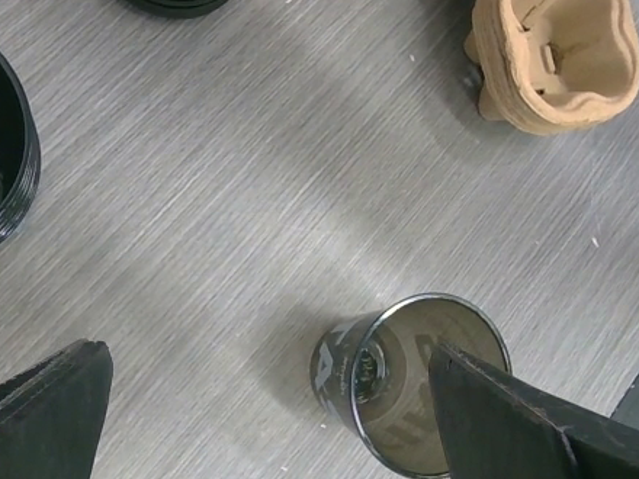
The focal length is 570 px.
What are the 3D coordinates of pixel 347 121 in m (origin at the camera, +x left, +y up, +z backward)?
(-0.018, 0.076, -0.376)

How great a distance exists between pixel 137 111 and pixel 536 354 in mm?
313

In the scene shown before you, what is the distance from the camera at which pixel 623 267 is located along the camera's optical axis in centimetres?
44.9

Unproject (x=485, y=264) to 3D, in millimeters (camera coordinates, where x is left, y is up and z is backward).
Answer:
(-114, -18, -402)

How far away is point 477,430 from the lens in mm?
117

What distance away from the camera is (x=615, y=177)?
1.495ft

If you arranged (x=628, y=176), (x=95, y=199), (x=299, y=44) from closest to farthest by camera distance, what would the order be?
(x=95, y=199) < (x=299, y=44) < (x=628, y=176)

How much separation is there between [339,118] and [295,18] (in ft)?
0.225

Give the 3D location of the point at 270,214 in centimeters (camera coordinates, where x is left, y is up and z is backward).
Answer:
(3.0, 1.5, -34.9)

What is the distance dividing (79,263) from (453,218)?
0.243m

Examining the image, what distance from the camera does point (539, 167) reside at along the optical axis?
430 millimetres

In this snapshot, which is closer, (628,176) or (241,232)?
(241,232)

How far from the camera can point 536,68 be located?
409 millimetres

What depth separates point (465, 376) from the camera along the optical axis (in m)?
0.125

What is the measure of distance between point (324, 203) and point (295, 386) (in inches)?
4.52

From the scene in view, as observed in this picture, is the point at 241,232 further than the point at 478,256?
No

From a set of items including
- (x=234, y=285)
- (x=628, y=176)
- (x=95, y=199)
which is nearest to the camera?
(x=95, y=199)

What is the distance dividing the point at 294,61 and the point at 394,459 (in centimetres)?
24.4

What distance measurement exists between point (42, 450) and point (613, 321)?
43.5 cm

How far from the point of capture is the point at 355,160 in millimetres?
374

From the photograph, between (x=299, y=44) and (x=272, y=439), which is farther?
(x=299, y=44)

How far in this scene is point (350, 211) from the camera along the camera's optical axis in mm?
369

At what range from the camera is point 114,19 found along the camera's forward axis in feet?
1.077
